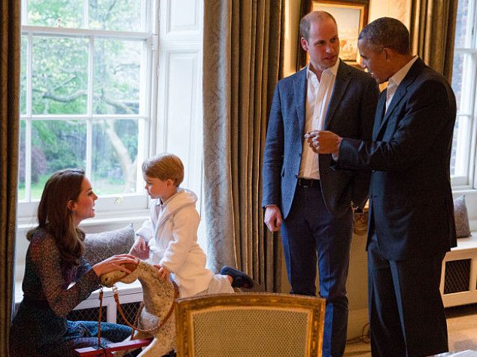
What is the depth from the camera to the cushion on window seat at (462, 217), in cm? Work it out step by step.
Edges: (458, 196), (463, 238)
Actual size across the view ≈ 29.8 cm
Size in the image = sqrt((463 - 458)^2 + (238 - 196)^2) = 42 px
Focal length ≈ 780 px
Depth = focal length * actual size / size in the image = 780 * 29.8 / 42 = 553.4 cm
